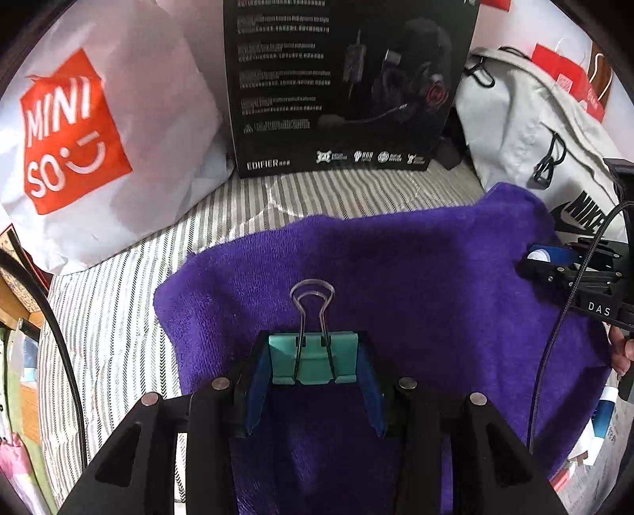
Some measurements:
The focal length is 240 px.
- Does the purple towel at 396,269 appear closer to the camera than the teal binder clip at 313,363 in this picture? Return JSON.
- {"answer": false}
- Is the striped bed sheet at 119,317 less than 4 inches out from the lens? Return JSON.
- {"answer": false}
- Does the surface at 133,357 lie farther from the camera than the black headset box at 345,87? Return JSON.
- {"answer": false}
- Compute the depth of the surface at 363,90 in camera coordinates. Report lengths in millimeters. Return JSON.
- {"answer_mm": 156}
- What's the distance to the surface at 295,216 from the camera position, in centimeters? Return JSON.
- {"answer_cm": 19.3}
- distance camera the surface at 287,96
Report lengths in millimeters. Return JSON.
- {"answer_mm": 152}
